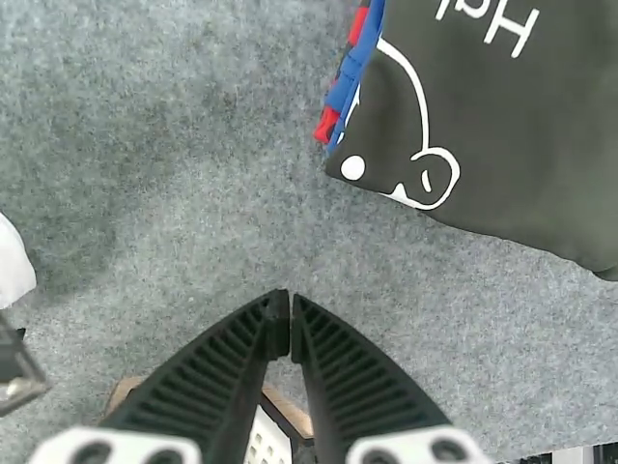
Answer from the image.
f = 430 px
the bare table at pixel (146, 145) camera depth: 0.22 meters
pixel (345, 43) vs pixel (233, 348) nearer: pixel (233, 348)
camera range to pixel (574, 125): 0.18 meters
